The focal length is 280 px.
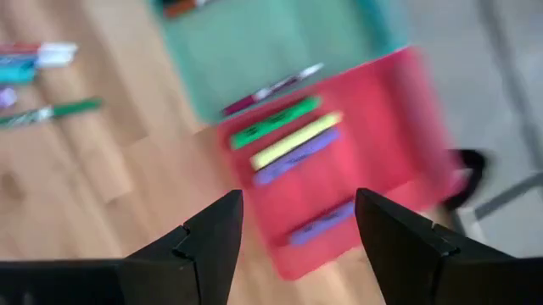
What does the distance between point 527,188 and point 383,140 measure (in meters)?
1.713

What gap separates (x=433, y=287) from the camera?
6.2 centimetres

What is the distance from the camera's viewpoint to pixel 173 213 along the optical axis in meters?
0.329

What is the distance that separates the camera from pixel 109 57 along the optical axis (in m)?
0.310

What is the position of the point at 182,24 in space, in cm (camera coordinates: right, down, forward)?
(-11.0, -15.5, 32.6)

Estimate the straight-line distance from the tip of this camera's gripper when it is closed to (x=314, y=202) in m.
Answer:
0.263

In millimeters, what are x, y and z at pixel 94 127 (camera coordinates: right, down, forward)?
(-205, -30, 308)

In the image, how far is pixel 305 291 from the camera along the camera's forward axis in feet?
1.204

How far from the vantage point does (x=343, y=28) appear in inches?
14.48

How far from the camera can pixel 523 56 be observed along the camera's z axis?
1.499 meters

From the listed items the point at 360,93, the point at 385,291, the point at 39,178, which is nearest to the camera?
the point at 385,291

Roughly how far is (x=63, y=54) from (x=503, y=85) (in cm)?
190.2

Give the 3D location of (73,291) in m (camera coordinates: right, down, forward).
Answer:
(-0.027, 0.018, 0.036)

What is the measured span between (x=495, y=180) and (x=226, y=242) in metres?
1.856

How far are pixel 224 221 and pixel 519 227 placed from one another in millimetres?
2034

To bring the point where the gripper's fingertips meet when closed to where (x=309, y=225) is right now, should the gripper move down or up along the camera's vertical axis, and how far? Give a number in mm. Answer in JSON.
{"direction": "down", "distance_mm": 73}

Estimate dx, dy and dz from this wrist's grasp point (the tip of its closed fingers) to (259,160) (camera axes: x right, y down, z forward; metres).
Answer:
(-0.030, -0.011, 0.222)

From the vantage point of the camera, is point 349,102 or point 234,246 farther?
point 349,102

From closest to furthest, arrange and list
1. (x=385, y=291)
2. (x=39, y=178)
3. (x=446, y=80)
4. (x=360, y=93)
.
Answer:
(x=385, y=291) → (x=39, y=178) → (x=360, y=93) → (x=446, y=80)

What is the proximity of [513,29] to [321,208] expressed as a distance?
182.4 cm

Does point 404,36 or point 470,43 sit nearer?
point 404,36

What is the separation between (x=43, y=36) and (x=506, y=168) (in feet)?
6.377

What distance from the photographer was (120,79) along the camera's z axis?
1.027 feet

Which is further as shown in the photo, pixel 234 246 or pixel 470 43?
pixel 470 43

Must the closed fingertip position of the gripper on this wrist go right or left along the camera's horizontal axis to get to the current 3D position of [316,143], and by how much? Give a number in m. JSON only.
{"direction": "right", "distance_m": 0.041}

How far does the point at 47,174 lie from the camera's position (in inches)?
11.77

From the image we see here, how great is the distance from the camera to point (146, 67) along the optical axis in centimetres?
31.9
